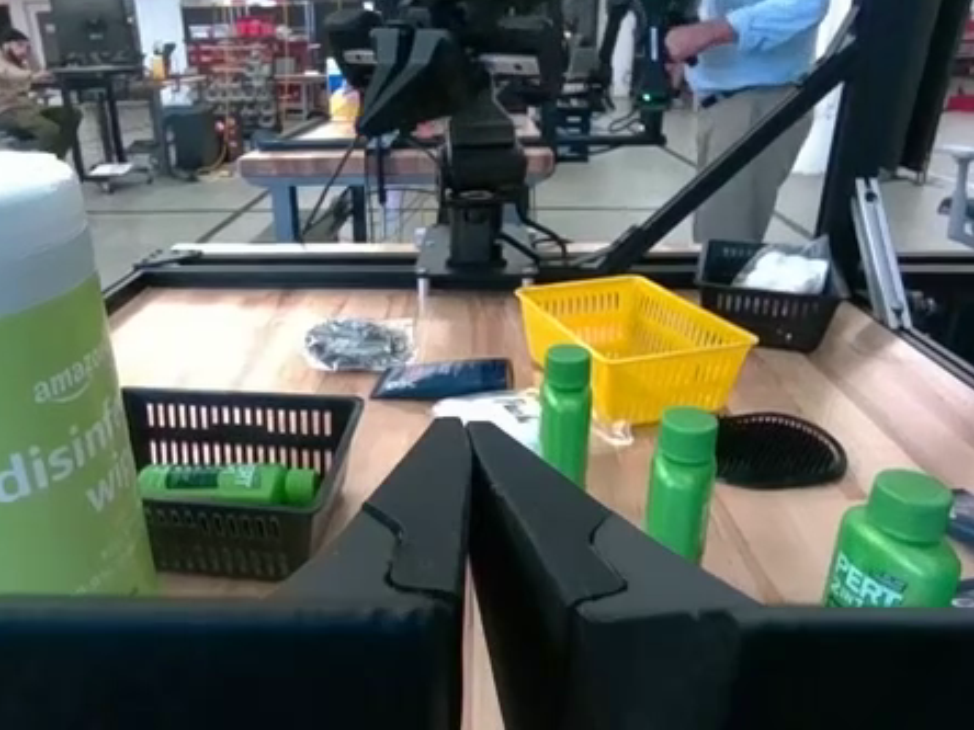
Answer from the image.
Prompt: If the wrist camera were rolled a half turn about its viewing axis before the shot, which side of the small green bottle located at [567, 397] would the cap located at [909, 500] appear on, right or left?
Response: Left

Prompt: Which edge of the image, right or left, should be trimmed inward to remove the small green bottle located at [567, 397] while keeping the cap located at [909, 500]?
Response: Left

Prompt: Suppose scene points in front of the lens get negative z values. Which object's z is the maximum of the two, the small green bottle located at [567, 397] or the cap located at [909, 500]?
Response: The cap

